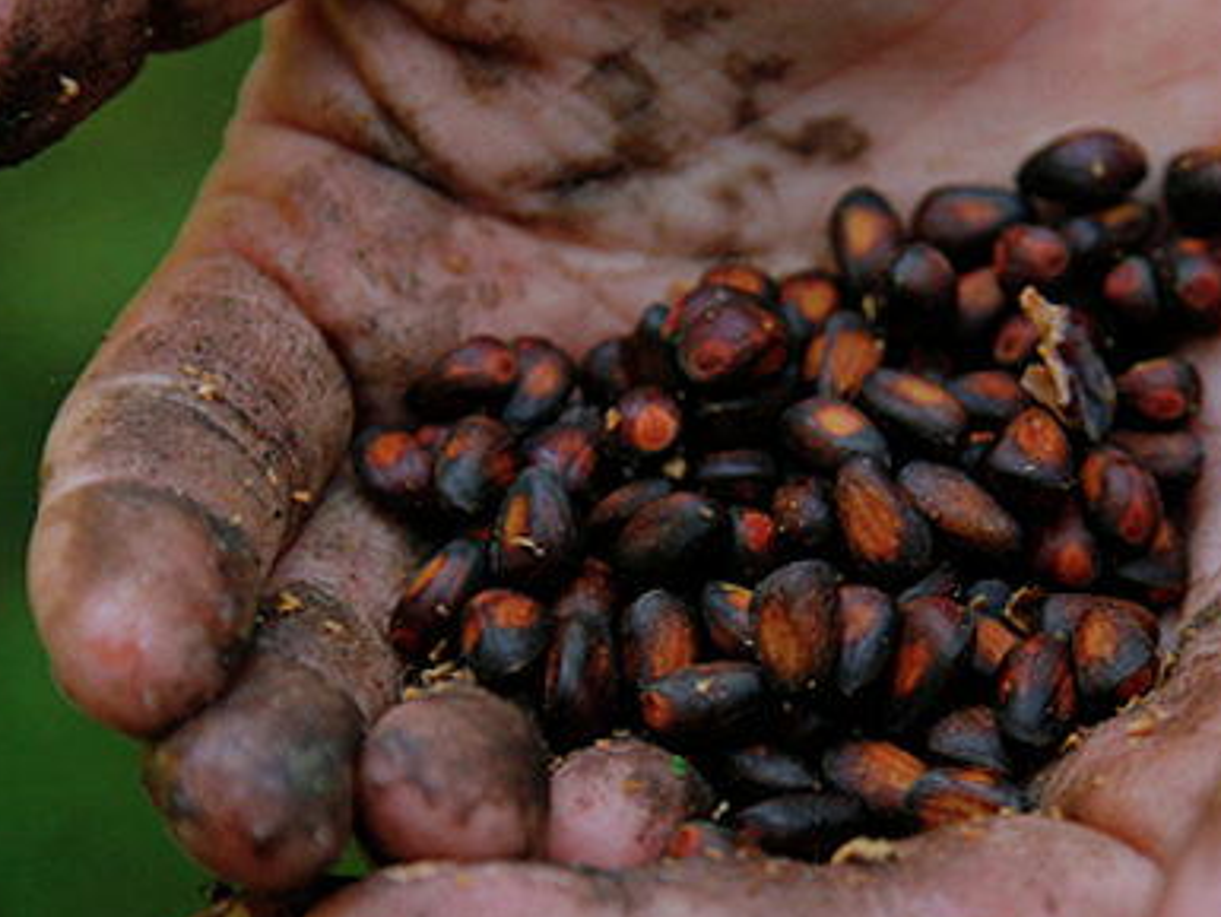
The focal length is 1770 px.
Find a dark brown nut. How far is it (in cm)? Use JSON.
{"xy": [797, 626], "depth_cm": 16.6}
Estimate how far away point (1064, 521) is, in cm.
18.2
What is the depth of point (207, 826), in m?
0.136
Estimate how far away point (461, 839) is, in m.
0.140
